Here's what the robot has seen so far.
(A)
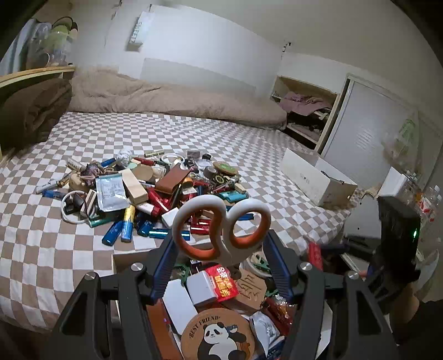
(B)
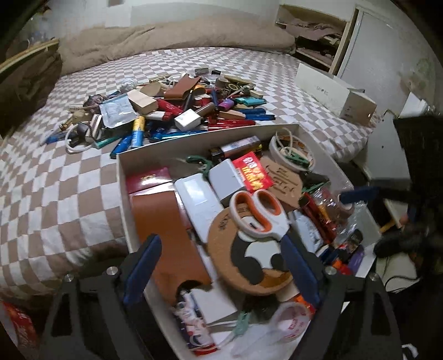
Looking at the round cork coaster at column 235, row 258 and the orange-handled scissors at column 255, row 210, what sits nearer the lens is the round cork coaster.
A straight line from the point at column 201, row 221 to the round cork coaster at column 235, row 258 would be 2 inches long.
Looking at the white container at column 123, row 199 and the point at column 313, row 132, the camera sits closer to the white container at column 123, row 199.
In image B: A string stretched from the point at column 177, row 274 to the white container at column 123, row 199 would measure 3 inches.
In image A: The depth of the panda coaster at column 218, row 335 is 6 inches.
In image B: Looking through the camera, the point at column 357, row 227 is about 8 inches away.
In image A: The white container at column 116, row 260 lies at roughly 8 inches from the camera.
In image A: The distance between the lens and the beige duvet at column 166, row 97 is 41 inches.
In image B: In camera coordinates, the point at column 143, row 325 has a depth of 5 inches.
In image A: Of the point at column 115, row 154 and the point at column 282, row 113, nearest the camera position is the point at column 115, row 154.
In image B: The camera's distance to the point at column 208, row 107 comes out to 12 inches.
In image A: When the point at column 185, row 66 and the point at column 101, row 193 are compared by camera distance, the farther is the point at column 185, row 66.
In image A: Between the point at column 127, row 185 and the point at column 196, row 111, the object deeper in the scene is the point at column 196, row 111.
